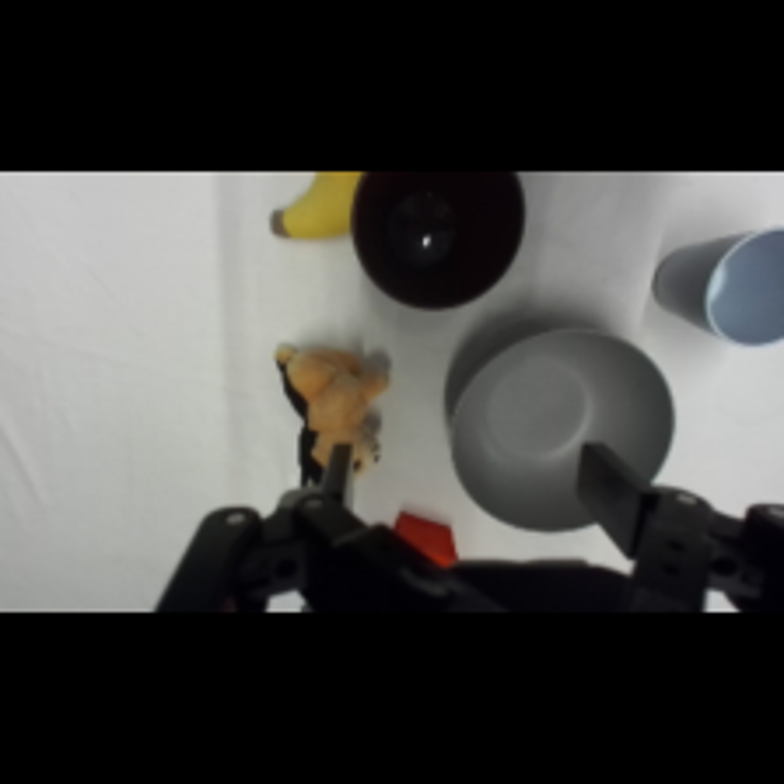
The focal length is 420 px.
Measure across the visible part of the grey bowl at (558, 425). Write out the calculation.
True size ≈ 17.7 cm
Opposite edges: (468, 493), (649, 362)
Apparent size = √((649 − 468)² + (493 − 362)²) = 223 px
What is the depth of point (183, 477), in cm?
43.1
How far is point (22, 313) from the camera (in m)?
0.38
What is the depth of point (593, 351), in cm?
35.5
